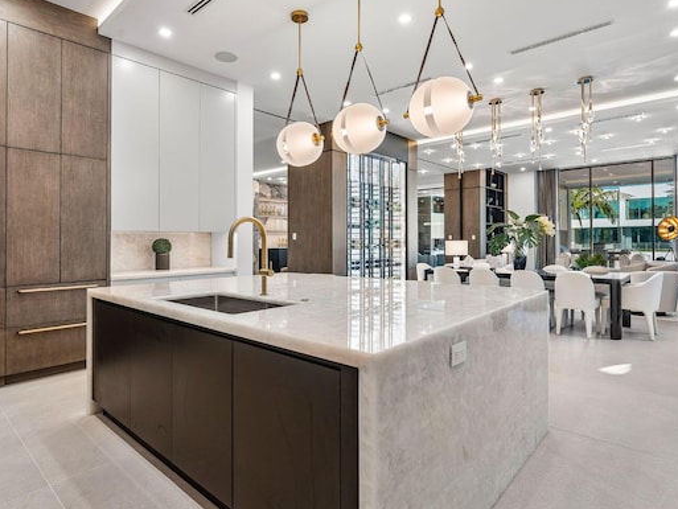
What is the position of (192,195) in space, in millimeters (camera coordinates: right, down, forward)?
(-1688, -684, 4691)

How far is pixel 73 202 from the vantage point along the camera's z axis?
3.72 metres

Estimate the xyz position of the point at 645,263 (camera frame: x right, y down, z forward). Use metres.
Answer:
(5.28, 0.15, 7.59)

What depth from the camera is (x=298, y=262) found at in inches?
287

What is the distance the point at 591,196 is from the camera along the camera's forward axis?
40.1 ft

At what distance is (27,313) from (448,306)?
139 inches

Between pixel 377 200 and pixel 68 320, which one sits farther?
pixel 377 200

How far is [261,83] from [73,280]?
3.22 m

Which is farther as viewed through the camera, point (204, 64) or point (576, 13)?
point (204, 64)

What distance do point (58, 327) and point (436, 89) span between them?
3669 millimetres

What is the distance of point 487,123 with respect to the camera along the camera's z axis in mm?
7654

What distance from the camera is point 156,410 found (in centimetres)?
206

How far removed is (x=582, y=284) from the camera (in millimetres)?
5146

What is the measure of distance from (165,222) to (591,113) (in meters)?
5.56

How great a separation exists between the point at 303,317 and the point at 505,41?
4.07m

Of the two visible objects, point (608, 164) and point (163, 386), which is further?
point (608, 164)

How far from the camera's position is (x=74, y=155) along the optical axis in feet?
12.2

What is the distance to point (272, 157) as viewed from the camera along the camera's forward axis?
990 cm

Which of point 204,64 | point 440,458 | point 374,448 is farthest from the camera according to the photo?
point 204,64

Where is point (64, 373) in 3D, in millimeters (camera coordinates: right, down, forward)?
(-2527, 1090, 3728)

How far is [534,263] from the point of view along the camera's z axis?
13.0 meters

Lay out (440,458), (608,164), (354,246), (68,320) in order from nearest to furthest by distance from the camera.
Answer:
(440,458) < (68,320) < (354,246) < (608,164)

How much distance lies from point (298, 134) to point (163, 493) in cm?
251
